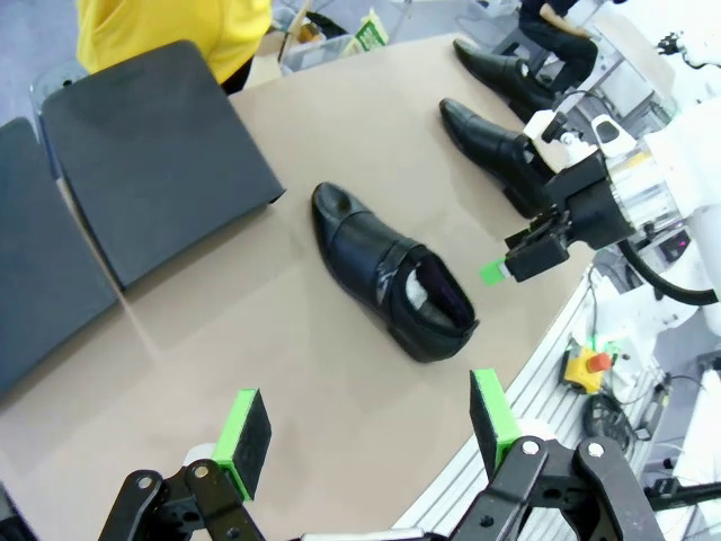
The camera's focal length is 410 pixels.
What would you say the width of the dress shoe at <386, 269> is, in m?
About 0.098 metres
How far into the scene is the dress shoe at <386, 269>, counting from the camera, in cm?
About 46.1 centimetres
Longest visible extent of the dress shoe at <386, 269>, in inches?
About 10.4 inches
